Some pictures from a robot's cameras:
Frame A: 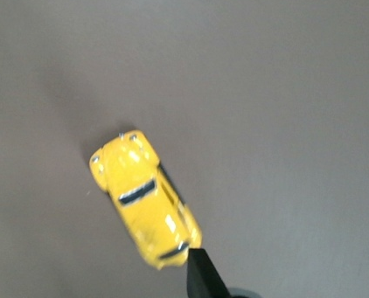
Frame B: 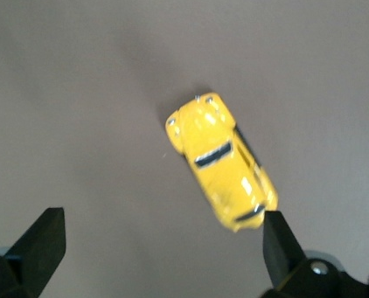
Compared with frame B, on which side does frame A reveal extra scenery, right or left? right
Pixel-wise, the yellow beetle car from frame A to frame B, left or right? right
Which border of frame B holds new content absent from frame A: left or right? left
